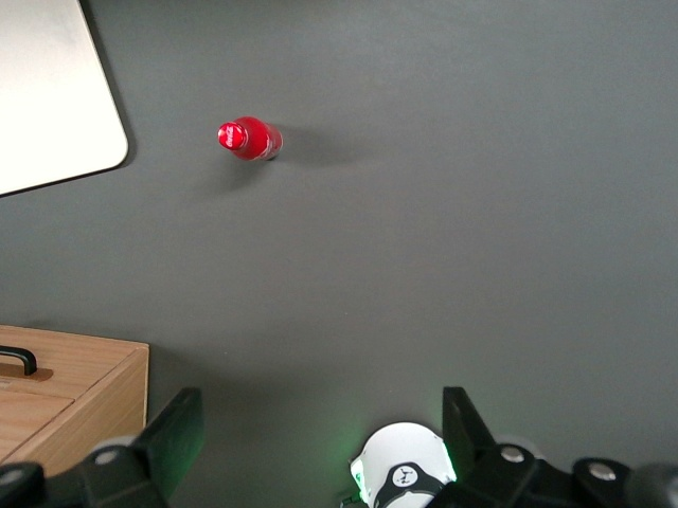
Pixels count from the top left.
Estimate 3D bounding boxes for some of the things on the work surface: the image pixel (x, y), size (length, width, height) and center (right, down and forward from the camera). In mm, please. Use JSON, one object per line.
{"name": "red bottle", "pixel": [248, 138], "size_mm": [47, 47, 170], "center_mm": [-102, -145, 520]}

